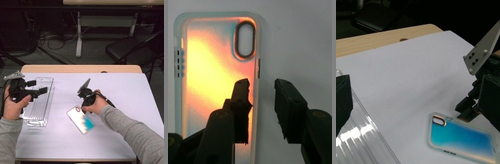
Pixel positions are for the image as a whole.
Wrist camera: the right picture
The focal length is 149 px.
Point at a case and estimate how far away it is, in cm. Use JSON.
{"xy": [463, 139], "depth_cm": 29.7}
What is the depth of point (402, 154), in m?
0.246
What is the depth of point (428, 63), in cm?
44.0
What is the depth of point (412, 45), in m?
0.485
